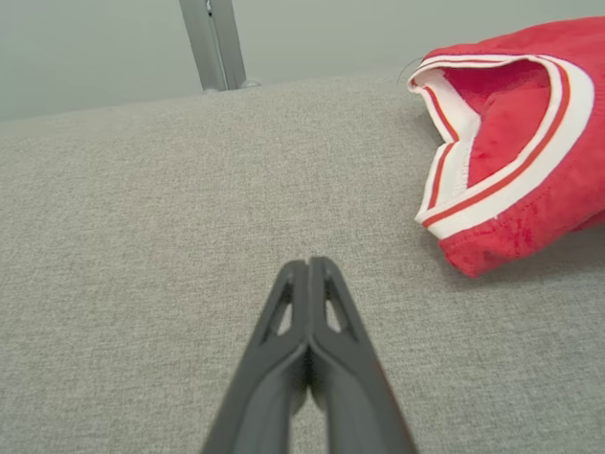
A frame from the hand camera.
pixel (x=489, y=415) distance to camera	164 mm
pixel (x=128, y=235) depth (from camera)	251 mm
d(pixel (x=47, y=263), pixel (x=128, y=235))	44 mm
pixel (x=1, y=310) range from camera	220 mm
